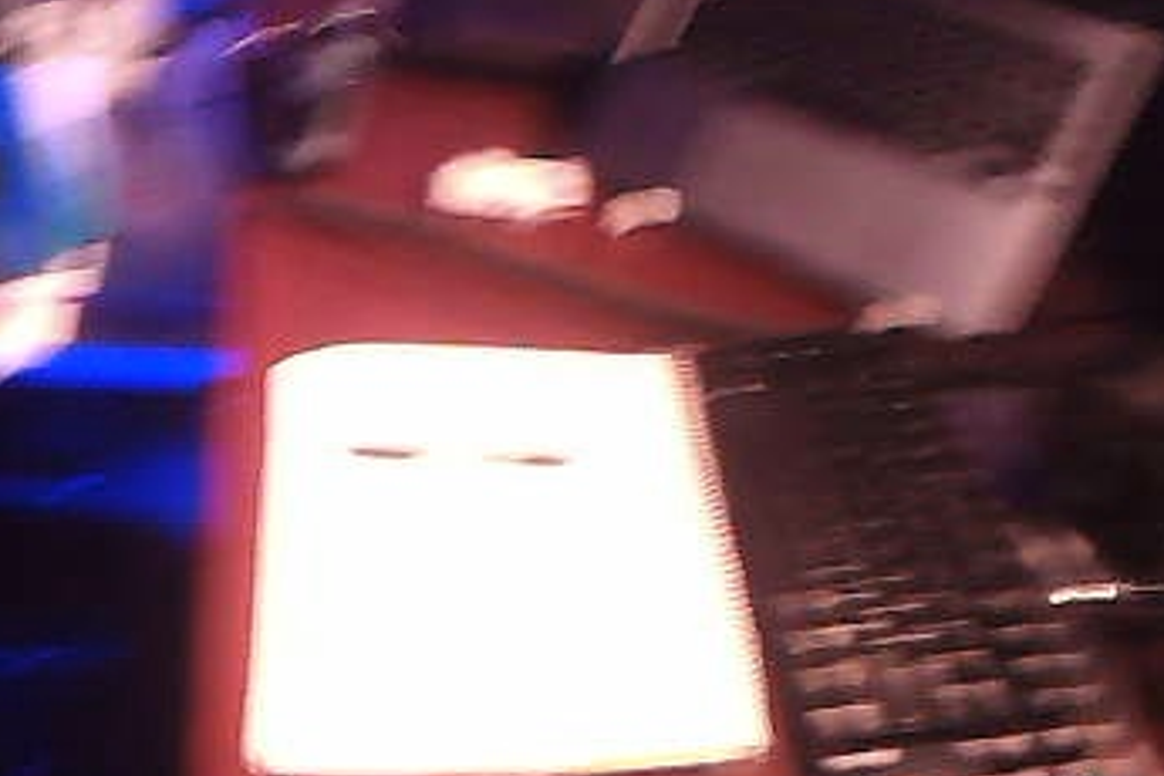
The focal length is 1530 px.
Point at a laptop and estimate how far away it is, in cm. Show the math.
Location: (868, 113)
Edges: (621, 37), (1091, 194)
Span in pixels = sqrt((1091 - 621)^2 + (194 - 37)^2) = 496 px
Actual span ≈ 33.1 cm
Depth = focal length * actual span / span in pixels = 1530 * 33.1 / 496 = 102.1 cm
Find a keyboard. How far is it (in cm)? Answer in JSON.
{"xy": [936, 669], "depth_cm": 70.9}
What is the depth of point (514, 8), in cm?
113.9
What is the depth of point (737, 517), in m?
0.789
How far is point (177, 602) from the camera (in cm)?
107.4
